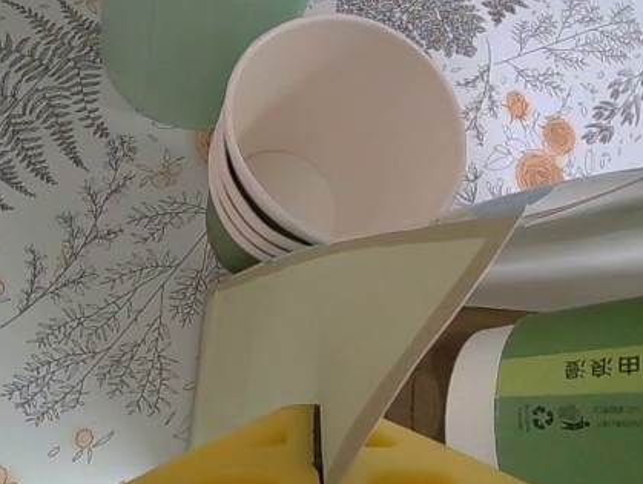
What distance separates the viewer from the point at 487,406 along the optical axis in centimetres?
14.0

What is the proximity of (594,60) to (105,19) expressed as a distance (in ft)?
1.207

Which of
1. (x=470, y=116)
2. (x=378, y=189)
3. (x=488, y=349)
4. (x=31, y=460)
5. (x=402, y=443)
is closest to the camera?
(x=402, y=443)

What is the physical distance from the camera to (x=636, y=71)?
1.570ft

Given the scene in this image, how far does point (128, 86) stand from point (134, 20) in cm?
7.2

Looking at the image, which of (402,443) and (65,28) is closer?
(402,443)

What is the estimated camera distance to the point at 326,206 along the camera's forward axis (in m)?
0.301

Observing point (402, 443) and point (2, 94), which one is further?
point (2, 94)

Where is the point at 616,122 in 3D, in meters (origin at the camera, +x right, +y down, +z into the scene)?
(0.227, -0.092, 0.459)

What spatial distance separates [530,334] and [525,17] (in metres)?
0.381

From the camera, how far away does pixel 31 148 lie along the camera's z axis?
322mm

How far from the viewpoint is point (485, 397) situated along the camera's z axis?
141mm

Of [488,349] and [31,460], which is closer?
[488,349]

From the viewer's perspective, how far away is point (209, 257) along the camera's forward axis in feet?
1.109

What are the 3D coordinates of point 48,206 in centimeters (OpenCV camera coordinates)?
(-14.7, -1.9, 31.8)

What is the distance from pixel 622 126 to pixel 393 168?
29.5 cm

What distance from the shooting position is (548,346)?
0.139 m

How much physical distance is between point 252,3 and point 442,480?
0.688ft

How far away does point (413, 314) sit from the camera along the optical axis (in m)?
0.088

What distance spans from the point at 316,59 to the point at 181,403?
193mm

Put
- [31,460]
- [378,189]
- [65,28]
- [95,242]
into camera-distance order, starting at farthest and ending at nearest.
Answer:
[65,28] > [95,242] > [31,460] > [378,189]

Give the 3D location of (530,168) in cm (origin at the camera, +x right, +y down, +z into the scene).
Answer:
(14.7, -5.2, 42.3)

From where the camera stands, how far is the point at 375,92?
241 millimetres
